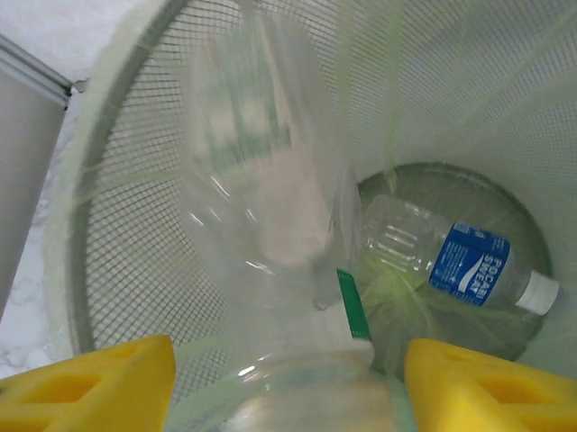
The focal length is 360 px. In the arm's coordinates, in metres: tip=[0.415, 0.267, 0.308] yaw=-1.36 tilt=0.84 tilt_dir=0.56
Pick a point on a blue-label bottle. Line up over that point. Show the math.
Blue-label bottle: pixel (455, 261)
Going straight down, the gripper lands at: (308, 354)
Error right in the image ~ 0.058 m
Error up in the image ~ 0.066 m
Image right, in the arm's axes = (cos(yaw), sin(yaw)) = (cos(-1.36), sin(-1.36)) = (0.209, -0.978)
Image up, in the arm's axes = (-sin(yaw), cos(yaw)) = (0.978, 0.209)
Move = error right * image right + error up * image up = 0.058 * (0.209, -0.978) + 0.066 * (0.978, 0.209) = (0.077, -0.043) m
Target = tip + move = (0.415, 0.267) + (0.077, -0.043) = (0.492, 0.224) m
Length of the move = sqrt(0.077**2 + (-0.043)**2) = 0.088 m
Lined up before the move (within 0.02 m)? 0.088 >= 0.02, so no
